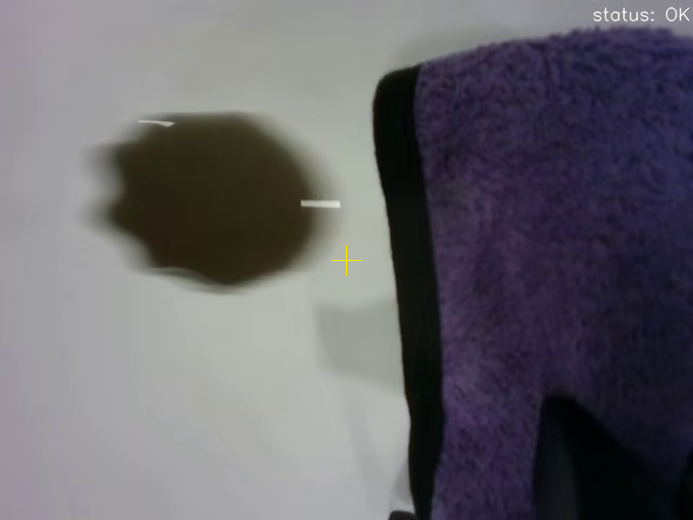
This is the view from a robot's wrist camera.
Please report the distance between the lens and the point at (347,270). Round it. 21cm
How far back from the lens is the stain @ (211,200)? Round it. 22cm
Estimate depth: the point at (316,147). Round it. 21cm
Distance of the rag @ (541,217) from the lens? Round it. 11cm
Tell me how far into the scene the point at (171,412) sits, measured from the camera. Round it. 23cm
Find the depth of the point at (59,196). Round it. 22cm
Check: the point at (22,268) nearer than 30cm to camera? Yes
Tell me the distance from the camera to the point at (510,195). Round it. 11cm
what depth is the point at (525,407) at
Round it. 12cm
